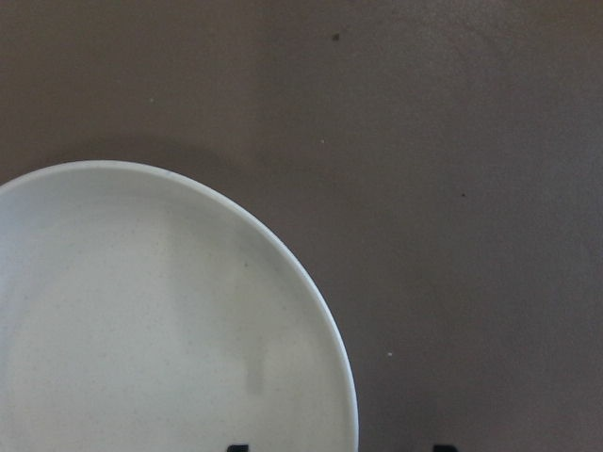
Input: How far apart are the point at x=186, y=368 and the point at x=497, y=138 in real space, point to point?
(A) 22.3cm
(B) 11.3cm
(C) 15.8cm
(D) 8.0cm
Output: (C)
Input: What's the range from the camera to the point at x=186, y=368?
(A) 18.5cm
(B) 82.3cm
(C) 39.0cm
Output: (A)
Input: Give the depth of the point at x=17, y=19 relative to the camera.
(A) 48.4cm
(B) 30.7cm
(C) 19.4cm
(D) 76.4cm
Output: (C)
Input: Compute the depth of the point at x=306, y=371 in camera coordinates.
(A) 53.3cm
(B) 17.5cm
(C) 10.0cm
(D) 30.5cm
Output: (B)
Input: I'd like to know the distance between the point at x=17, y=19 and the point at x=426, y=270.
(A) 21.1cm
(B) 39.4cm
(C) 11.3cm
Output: (A)
